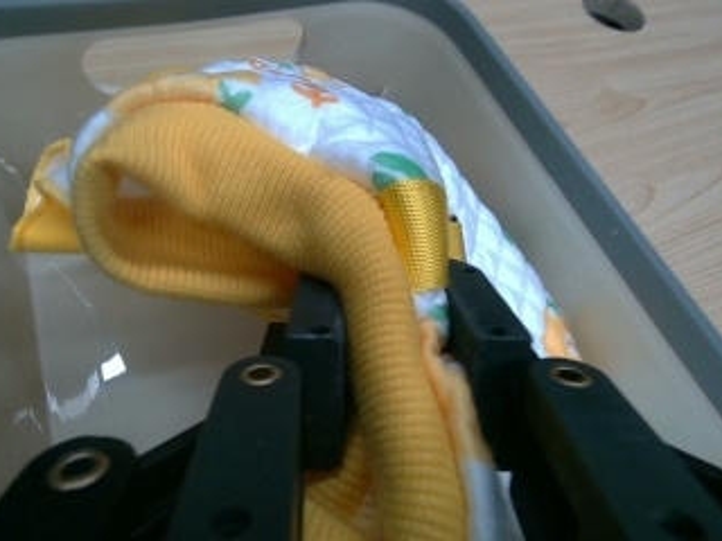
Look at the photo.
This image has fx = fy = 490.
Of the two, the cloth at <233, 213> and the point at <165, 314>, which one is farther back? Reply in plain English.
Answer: That's the point at <165, 314>.
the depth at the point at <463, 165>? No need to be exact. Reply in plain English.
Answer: 20 cm, roughly.
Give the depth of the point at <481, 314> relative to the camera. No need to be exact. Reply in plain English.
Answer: It's about 8 cm away.
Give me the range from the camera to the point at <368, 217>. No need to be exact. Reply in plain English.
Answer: Approximately 8 cm.
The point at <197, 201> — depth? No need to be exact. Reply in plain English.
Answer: It's about 9 cm away.
